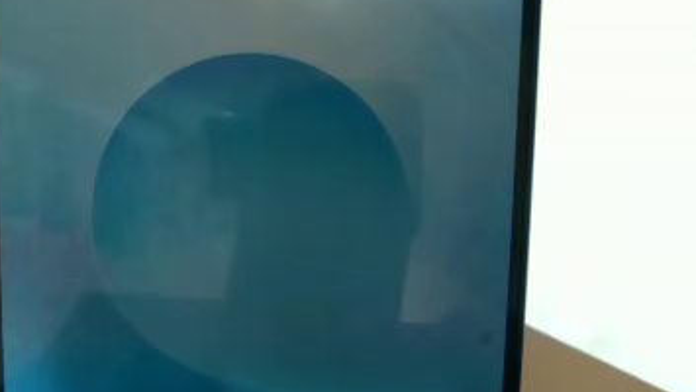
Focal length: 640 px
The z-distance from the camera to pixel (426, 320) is 3.5 inches.
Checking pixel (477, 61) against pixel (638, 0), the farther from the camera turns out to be pixel (638, 0).
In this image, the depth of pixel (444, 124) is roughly 3.5 inches.
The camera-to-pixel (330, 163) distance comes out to 3.4 inches.
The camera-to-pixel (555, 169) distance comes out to 26.5 inches.
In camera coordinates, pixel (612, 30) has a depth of 20.1 inches.
